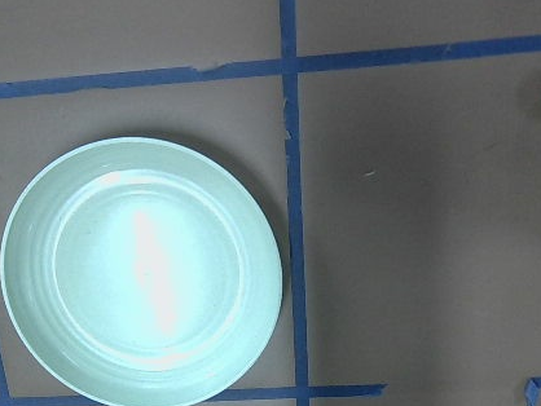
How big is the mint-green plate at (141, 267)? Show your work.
Actual span ≈ 19.5 cm
Opposite edges: (40, 173), (241, 374)
Span in pixels = sqrt((241 - 40)^2 + (374 - 173)^2) = 284 px
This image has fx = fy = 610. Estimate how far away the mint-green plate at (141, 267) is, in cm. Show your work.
Depth = focal length * actual span / span in pixels = 610 * 19.5 / 284 = 41.9 cm
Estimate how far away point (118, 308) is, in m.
0.444
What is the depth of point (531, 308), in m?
0.431
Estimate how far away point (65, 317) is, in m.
0.446
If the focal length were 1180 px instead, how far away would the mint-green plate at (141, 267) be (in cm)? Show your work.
Depth = focal length * actual span / span in pixels = 1180 * 19.5 / 284 = 81.0 cm
